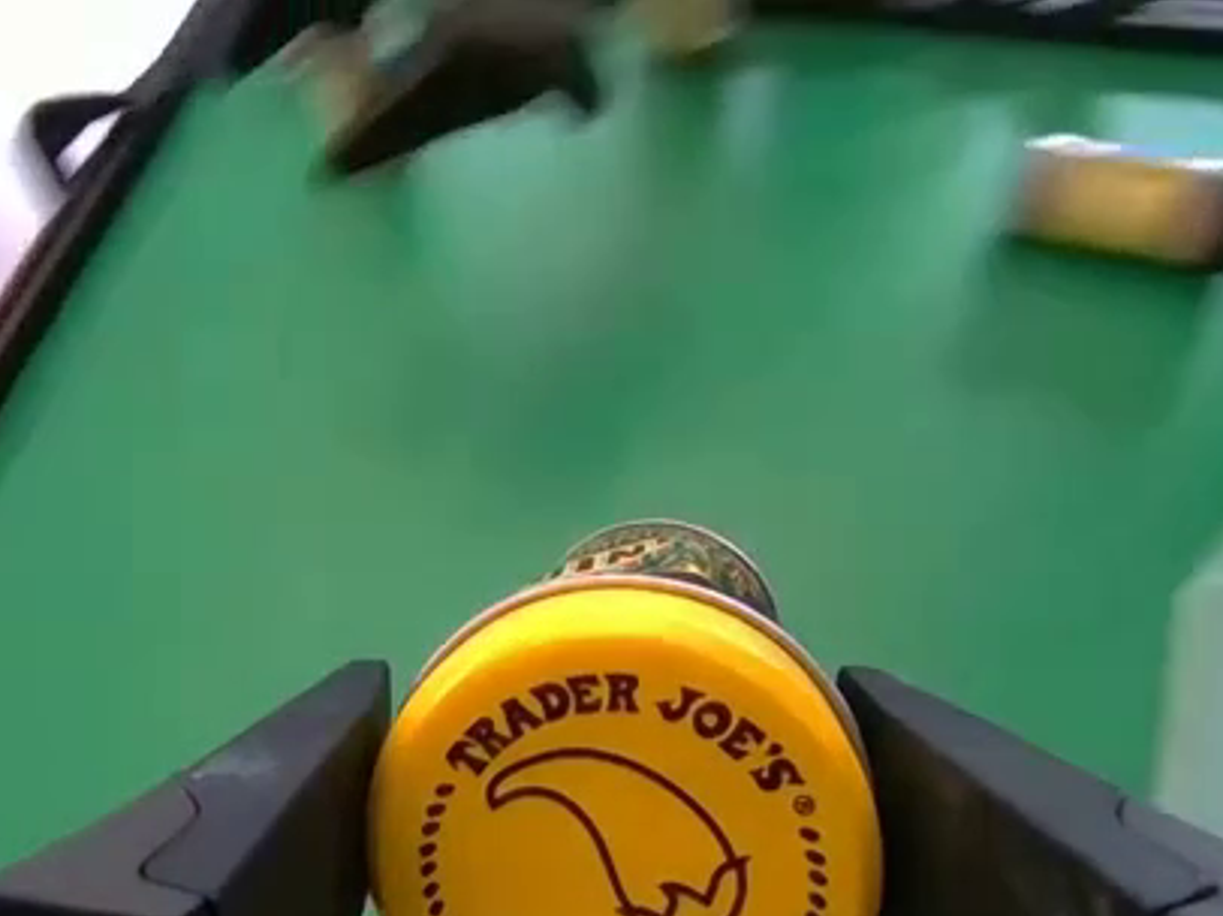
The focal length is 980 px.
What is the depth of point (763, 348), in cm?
45.2
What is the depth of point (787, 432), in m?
0.429
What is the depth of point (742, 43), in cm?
55.2
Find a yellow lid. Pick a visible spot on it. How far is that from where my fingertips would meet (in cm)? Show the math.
Where the fingertips would meet: pixel (618, 716), depth ≈ 11.0 cm
Yellow lid: pixel (628, 827), depth ≈ 8.9 cm
Ahead = object depth - fingertip depth = 8.9 - 11.0 = -2.1 cm
Right of the fingertips ≈ -0.1 cm
Down from the fingertips ≈ 0.7 cm
Total distance = √(ahead² + right² + down²) = √((-2.1)² + (-0.1)² + 0.7²) = 2.2 cm
